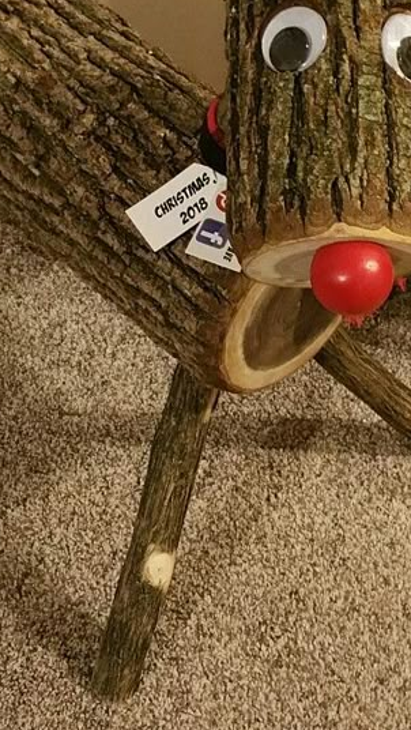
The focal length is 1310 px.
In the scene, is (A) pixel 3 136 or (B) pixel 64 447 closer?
(A) pixel 3 136

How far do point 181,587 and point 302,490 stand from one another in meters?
0.15

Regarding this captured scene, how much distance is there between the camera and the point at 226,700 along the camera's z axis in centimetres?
114

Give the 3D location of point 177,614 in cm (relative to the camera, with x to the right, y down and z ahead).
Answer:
(-2, 22, 120)

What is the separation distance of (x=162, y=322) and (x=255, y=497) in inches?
12.7

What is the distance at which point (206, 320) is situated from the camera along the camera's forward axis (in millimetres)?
976

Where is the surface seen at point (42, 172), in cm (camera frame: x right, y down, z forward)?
(-13, -15, 104)

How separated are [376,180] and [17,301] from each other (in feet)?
2.38

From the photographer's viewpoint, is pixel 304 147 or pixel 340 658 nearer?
pixel 304 147

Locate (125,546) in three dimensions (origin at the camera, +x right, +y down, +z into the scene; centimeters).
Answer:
(-7, 17, 125)

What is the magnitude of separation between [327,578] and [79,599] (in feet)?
0.73

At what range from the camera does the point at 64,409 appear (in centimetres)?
135

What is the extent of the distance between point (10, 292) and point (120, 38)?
17.5 inches

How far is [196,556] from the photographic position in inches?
48.6

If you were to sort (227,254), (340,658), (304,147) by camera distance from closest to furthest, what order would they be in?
(304,147) < (227,254) < (340,658)

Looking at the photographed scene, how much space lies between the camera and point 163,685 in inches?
45.5

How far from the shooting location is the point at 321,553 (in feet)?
4.04

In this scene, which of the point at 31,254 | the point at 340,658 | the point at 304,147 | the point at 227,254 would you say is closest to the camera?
the point at 304,147

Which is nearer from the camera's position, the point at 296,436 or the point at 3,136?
the point at 3,136

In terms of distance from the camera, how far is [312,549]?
123 cm

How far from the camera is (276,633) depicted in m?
1.18

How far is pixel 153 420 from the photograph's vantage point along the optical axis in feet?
4.41

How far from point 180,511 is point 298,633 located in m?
0.17
